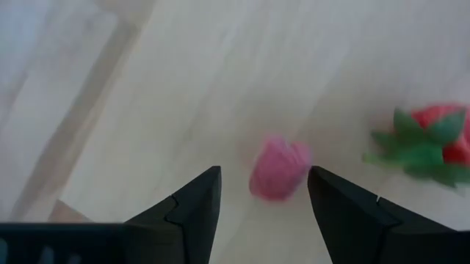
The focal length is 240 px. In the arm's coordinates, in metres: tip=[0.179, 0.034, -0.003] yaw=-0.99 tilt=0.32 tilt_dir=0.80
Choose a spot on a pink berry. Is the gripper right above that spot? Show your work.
Pink berry: pixel (279, 168)
Where the gripper would land: (258, 175)
Gap right in the image ≈ 0.009 m
Gap up in the image ≈ 0.005 m
Image right, in the arm's axes = (cos(yaw), sin(yaw)) = (cos(-0.99), sin(-0.99)) = (0.549, -0.836)
Image up, in the arm's axes = (-sin(yaw), cos(yaw)) = (0.836, 0.549)
Move = gap right * image right + gap up * image up = 0.009 * (0.549, -0.836) + 0.005 * (0.836, 0.549) = (0.009, -0.005) m
Target = tip + move = (0.179, 0.034) + (0.009, -0.005) = (0.188, 0.029) m
Distance to move = sqrt(0.009^2 + (-0.005)^2) = 0.010 m
Lined up (within 0.02 m)? 0.010 < 0.02, so yes
